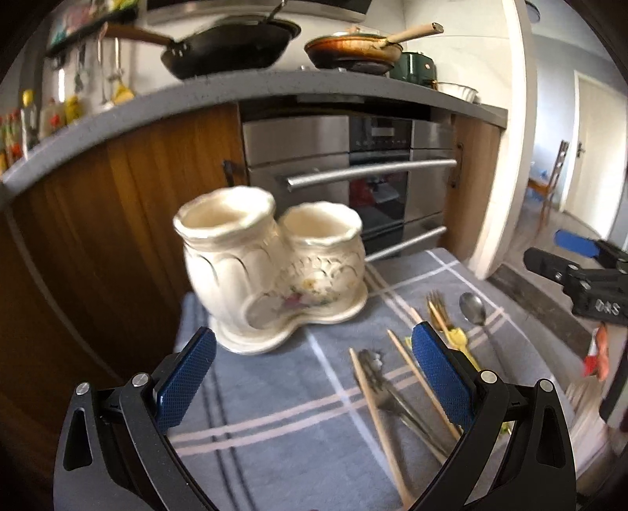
object width the cream two-pot ceramic utensil holder near (271,271) ... 15.8 cm.
